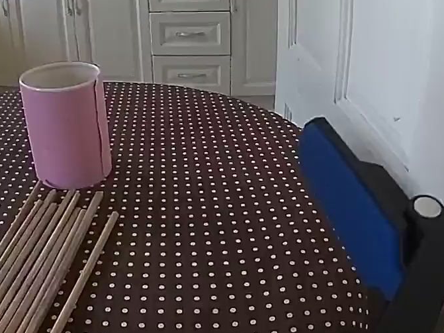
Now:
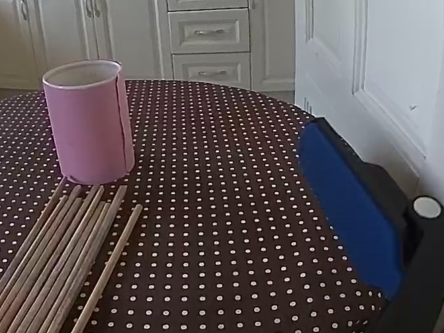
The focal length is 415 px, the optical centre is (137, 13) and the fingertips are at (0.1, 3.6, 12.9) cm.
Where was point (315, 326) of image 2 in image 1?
out of view
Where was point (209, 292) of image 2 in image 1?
[186, 303]
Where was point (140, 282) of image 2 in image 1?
[115, 292]
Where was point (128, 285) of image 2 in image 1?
[103, 295]
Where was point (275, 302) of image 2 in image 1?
[255, 309]
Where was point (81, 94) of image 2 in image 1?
[58, 97]
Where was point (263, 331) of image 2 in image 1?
out of view
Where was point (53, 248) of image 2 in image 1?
[27, 255]
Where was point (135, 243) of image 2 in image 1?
[110, 252]
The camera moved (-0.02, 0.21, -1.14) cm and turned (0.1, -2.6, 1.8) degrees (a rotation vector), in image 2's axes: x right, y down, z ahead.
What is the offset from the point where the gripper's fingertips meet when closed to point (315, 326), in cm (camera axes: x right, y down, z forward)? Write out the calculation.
Match in image 1: out of view, so can't triangulate
Depth ≈ 19.6 cm
Right of the camera ≈ 11.7 cm
Down from the camera ≈ 20.6 cm
Offset = (right, down, depth) - fingertips = (11.7, 20.6, 19.6) - (0.1, 3.6, 12.9) = (11.6, 17.0, 6.7) cm
Between the fingers? no
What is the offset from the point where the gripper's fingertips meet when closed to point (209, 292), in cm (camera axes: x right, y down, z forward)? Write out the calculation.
Match in image 1: (186, 303)
Lens distortion: too large to triangulate
Depth ≈ 24.8 cm
Right of the camera ≈ 5.2 cm
Down from the camera ≈ 20.2 cm
Offset = (right, down, depth) - fingertips = (5.2, 20.2, 24.8) - (0.1, 3.6, 12.9) = (5.1, 16.6, 11.9) cm
Between the fingers? no
